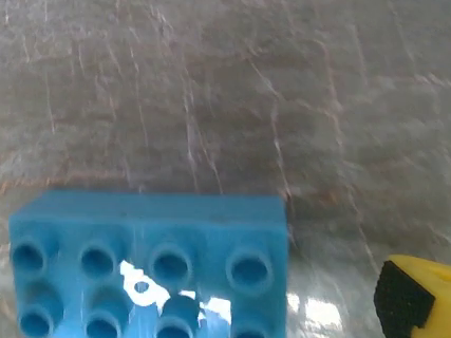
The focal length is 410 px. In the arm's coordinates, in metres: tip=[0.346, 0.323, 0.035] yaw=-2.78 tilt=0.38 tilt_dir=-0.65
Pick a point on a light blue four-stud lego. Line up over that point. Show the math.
Light blue four-stud lego: pixel (175, 275)
Spot straight below the gripper: (183, 274)
Gap right in the image ≈ -0.001 m
Gap up in the image ≈ 0.003 m
Image right, in the arm's axes = (cos(yaw), sin(yaw)) = (cos(-2.78), sin(-2.78)) = (-0.935, -0.354)
Image up, in the arm's axes = (-sin(yaw), cos(yaw)) = (0.354, -0.935)
Move = gap right × image right + gap up × image up = -0.001 × (-0.935, -0.354) + 0.003 × (0.354, -0.935) = (0.002, -0.002) m
Target = tip + move = (0.346, 0.323) + (0.002, -0.002) = (0.348, 0.321) m
Distance to move = √(0.002² + (-0.002)²) = 0.003 m
Lined up to begin with (within 0.02 m)? 0.003 < 0.02, so yes
